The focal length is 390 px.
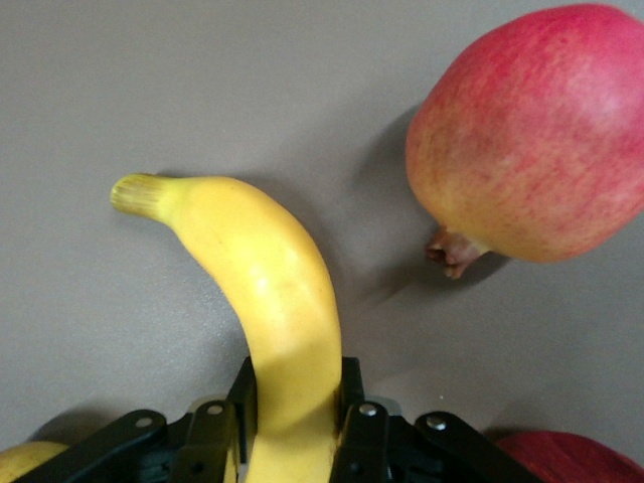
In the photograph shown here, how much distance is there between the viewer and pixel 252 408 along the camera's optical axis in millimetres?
137

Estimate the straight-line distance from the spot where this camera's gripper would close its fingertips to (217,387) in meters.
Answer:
0.041

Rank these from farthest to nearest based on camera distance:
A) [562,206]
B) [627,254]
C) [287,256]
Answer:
[627,254], [287,256], [562,206]

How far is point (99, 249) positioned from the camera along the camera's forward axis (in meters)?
0.178

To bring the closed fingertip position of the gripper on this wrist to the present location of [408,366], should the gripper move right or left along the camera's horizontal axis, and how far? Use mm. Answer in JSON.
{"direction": "right", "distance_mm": 47}

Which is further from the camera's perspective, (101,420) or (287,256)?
(101,420)

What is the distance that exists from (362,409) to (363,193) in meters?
0.088

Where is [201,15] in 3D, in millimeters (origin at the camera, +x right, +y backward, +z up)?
(-54, -170, 101)

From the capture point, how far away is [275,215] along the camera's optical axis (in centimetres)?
14.5

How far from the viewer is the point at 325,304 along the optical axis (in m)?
0.140

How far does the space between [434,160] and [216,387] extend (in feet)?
0.447

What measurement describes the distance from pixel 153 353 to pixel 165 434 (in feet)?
0.247

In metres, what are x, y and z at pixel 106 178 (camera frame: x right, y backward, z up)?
(-0.100, -0.176, 0.031)

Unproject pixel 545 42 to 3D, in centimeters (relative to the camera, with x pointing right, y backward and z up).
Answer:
(5.7, -9.9, 5.2)

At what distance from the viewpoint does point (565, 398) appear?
0.167 m

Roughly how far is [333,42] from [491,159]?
0.329ft

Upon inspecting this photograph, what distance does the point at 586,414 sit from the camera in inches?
6.58

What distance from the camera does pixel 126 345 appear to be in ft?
0.586

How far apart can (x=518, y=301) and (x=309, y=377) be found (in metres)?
0.097

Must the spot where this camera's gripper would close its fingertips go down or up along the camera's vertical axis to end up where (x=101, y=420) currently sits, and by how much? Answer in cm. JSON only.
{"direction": "down", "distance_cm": 1.9}

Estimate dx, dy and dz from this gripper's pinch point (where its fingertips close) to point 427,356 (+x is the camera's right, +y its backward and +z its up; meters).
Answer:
(0.055, -0.006, 0.014)

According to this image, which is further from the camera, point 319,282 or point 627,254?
point 627,254

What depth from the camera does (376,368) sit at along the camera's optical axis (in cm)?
17.2

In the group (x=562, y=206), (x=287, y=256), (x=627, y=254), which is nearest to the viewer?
(x=562, y=206)

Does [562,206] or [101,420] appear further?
[101,420]

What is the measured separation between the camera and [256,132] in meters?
0.171

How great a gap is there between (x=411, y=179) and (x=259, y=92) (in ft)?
0.269
